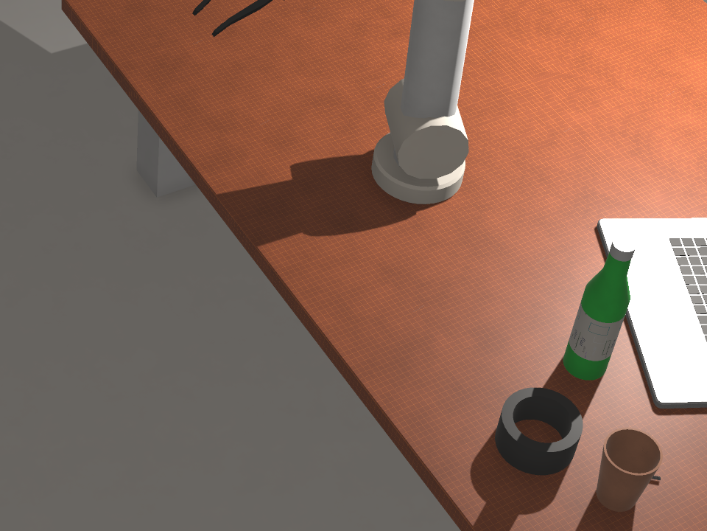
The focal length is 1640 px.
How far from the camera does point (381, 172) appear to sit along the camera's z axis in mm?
2398

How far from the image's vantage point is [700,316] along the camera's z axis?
7.519 ft

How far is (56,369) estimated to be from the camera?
322.3cm

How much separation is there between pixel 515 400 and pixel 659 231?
45.0 centimetres

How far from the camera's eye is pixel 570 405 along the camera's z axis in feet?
6.90

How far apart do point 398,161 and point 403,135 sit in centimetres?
4.1

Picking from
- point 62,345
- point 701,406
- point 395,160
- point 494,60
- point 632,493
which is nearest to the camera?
point 632,493

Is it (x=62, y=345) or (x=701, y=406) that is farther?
(x=62, y=345)

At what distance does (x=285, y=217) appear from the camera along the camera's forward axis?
2.35m

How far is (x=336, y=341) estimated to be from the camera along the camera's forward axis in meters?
2.20

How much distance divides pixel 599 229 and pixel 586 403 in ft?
1.08

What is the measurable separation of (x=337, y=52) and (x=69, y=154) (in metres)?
1.20

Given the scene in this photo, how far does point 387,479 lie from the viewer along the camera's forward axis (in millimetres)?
3131

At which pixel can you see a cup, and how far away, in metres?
[627, 467], 2.070 metres

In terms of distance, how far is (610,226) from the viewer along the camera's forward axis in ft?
7.88

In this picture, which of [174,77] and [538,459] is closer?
[538,459]

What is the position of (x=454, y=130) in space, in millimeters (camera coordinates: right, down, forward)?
(143, -191, 2319)

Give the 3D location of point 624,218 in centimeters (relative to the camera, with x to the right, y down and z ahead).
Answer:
(40.1, -6.9, 241.7)
